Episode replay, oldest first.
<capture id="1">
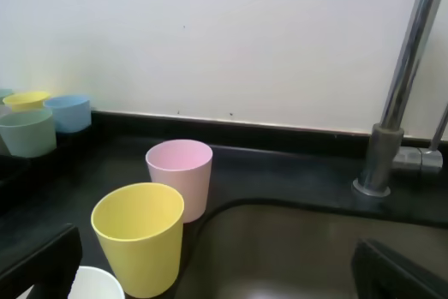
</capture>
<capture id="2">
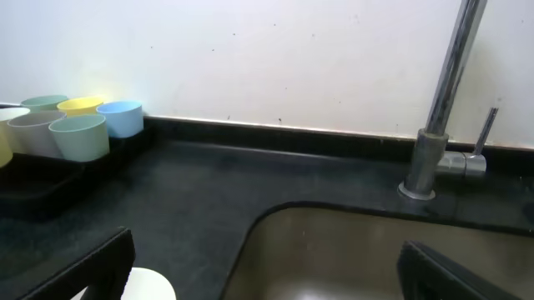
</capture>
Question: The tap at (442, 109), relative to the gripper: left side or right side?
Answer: Right.

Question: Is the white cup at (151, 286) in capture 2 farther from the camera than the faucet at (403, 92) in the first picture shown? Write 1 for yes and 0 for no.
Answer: 0

